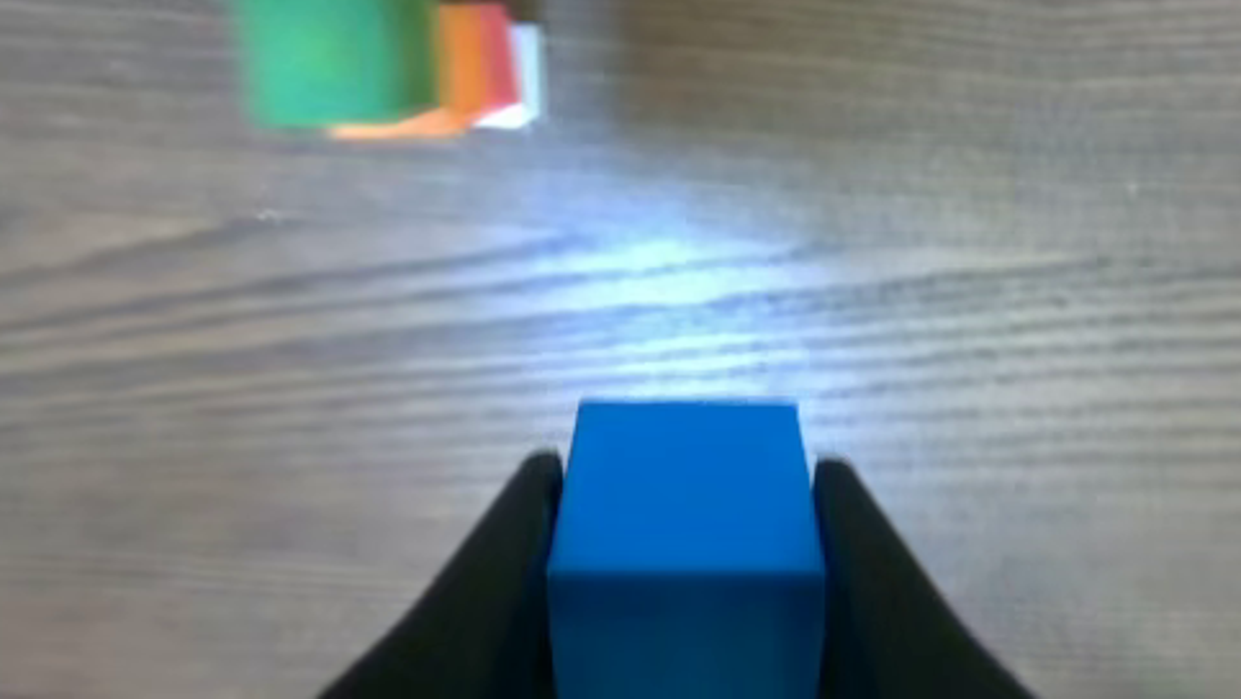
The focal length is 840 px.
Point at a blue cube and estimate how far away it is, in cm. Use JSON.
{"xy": [682, 553], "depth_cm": 8.0}
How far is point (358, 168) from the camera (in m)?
0.25
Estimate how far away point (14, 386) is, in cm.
27.8
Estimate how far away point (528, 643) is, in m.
0.08
